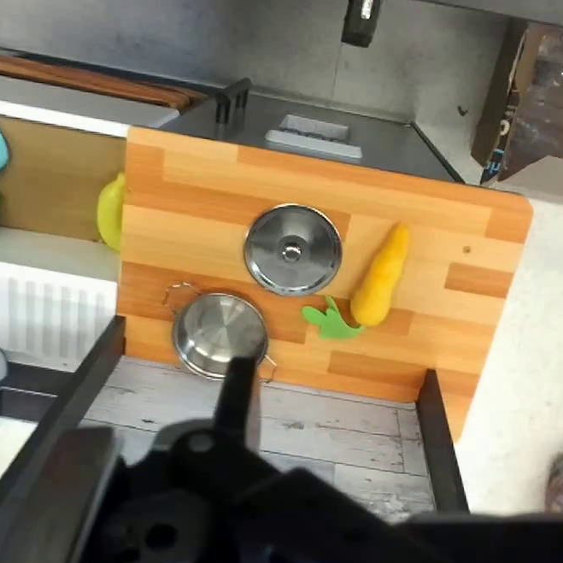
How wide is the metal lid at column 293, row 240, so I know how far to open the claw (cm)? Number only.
9.7
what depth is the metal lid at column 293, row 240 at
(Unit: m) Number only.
0.620
